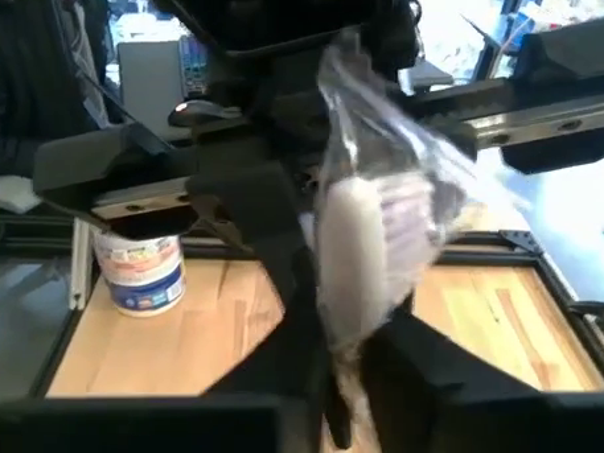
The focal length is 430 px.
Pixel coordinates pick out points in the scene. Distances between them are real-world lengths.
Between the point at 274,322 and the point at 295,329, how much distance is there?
0.55 m

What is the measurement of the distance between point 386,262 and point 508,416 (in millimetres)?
33

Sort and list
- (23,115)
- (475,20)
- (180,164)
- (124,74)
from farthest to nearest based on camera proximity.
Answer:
1. (475,20)
2. (124,74)
3. (23,115)
4. (180,164)

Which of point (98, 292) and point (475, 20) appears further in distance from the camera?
point (475, 20)

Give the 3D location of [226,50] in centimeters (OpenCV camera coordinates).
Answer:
(-2.1, -4.9, 12.0)

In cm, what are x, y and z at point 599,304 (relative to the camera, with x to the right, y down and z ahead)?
(45.1, 11.9, 64.1)

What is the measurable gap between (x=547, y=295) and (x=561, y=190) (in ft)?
7.67

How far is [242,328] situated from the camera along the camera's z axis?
23.72 inches

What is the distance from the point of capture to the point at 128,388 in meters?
0.52

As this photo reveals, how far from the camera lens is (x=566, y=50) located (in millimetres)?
105

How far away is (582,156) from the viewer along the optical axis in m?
0.15

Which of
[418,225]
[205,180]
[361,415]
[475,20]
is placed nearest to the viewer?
[418,225]

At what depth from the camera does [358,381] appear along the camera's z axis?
94 millimetres

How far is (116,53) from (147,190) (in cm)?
122.6

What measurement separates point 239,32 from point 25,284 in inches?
70.64

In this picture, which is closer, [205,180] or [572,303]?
[205,180]

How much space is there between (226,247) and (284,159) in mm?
578

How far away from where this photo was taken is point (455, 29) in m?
3.11

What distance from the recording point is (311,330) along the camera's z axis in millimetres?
79

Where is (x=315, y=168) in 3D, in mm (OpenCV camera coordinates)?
(4, -18, 136)

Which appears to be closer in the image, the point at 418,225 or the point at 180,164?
the point at 418,225

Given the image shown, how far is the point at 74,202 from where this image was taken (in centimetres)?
14.6

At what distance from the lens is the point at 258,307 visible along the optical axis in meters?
0.63
